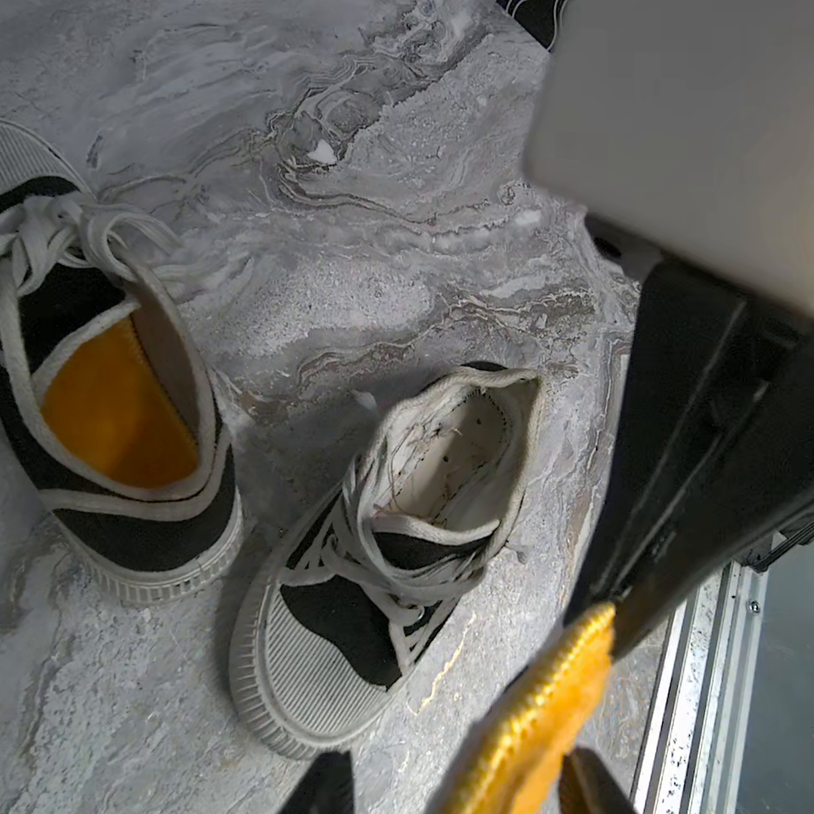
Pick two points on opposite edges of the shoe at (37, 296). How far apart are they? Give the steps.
Actual size: about 20.6 cm
Endpoints: (10, 123), (77, 549)
Size in pixels = sqrt((77 - 10)^2 + (549 - 123)^2) = 431 px
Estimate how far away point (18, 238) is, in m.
0.233
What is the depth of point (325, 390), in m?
0.354
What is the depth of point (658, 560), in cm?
12.4
